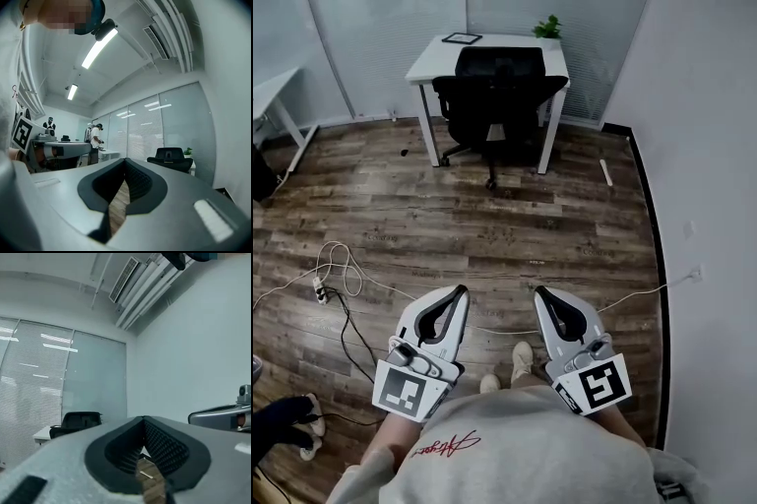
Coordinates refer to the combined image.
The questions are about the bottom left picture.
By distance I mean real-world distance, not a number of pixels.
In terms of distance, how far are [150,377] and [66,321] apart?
206.0 cm

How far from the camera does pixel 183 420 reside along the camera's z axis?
4.026ft

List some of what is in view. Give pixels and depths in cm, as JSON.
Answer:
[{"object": "chair", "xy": [75, 422], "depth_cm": 83.5}]

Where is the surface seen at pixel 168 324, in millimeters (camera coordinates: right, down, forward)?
(759, -983, 1603)

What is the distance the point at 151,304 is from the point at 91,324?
1343 millimetres

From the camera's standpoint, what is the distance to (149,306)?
1761 millimetres

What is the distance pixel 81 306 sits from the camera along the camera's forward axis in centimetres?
203.9

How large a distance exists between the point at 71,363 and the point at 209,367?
2104 mm

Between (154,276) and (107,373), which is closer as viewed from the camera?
(154,276)

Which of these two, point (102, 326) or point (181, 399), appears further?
point (102, 326)

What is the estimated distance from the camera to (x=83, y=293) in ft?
6.91

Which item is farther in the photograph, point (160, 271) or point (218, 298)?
point (160, 271)

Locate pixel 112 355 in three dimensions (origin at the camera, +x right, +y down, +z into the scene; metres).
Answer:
(-0.288, -0.482, 2.157)

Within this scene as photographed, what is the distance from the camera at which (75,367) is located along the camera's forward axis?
5.850 ft

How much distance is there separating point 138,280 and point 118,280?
367 millimetres

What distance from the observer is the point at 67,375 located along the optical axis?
168.7 cm

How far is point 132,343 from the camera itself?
8.025 ft

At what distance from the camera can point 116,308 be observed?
7.865 ft
